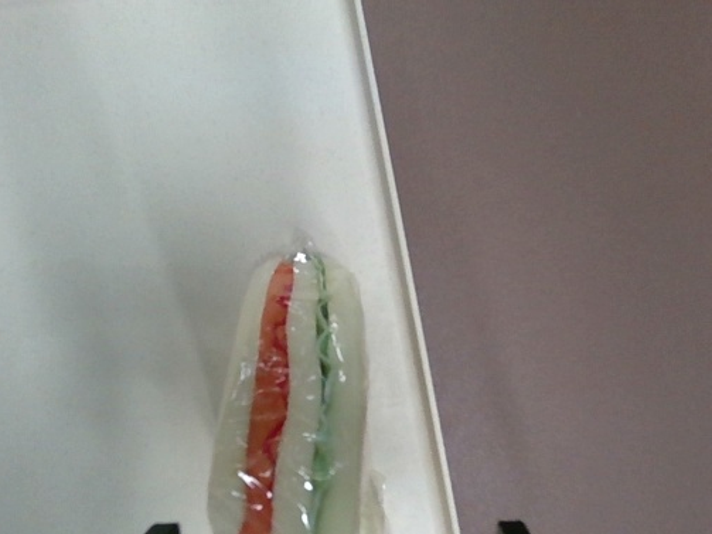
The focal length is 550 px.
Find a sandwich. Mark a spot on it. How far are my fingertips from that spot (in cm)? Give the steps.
Where the fingertips would meet: at (344, 528), depth: about 15.5 cm
Sandwich: at (295, 441), depth: about 18.4 cm
Forward = object depth - fingertip depth = 18.4 - 15.5 = 2.9 cm
Right of the fingertips: about -1.8 cm
Down from the fingertips: about -2.0 cm
Distance = sqrt(forward^2 + right^2 + down^2) = sqrt(2.9^2 + (-1.8)^2 + (-2.0)^2) = 4.0 cm
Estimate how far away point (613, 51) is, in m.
0.279
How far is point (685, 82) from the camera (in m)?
0.283
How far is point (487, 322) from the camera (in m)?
0.273
